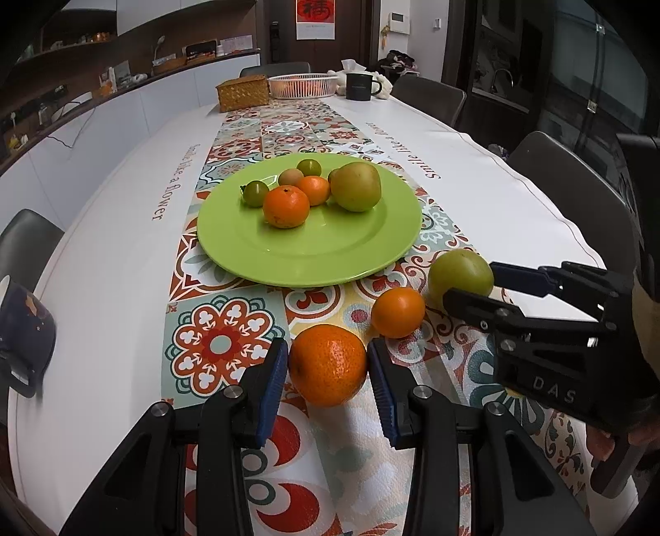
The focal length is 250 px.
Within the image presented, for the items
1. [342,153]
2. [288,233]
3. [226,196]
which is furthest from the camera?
[342,153]

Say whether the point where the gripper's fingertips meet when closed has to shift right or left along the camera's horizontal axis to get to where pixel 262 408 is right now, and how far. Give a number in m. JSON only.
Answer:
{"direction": "left", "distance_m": 0.020}

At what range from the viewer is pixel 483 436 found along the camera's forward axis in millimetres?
56

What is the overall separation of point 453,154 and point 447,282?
37.2 cm

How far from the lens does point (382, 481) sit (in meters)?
0.106

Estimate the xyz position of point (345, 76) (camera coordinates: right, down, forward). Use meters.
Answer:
(0.065, -0.728, 0.686)

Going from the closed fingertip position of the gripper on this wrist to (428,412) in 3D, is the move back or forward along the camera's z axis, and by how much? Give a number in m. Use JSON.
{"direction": "back", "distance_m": 0.065}

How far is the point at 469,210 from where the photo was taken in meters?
0.267

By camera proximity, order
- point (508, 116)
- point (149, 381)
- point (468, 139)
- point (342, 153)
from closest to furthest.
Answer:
point (149, 381)
point (342, 153)
point (468, 139)
point (508, 116)

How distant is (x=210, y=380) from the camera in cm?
14.3

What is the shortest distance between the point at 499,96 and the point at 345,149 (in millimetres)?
2789

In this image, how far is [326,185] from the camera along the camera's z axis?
238mm

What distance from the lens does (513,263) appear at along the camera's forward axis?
0.699 feet

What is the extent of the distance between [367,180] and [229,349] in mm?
178

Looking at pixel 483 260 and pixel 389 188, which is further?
pixel 389 188

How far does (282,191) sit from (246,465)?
8.13 inches

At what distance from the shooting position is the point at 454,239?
23.1 centimetres

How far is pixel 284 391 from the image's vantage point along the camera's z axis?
0.466ft

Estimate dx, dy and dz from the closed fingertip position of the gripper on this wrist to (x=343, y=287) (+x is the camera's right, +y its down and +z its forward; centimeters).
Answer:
(1.3, -2.9, 6.1)

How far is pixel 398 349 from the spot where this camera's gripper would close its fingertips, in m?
0.057

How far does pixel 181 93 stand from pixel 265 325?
1.907 m

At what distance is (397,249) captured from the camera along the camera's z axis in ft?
0.624

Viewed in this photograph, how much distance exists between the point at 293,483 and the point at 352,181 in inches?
9.01

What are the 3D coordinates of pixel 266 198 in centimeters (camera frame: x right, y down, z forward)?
(-5.3, -7.2, 21.0)

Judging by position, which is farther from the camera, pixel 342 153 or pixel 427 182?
pixel 342 153

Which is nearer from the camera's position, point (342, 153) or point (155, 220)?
point (155, 220)

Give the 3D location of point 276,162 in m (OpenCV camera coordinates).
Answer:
(-0.063, -0.147, 0.289)
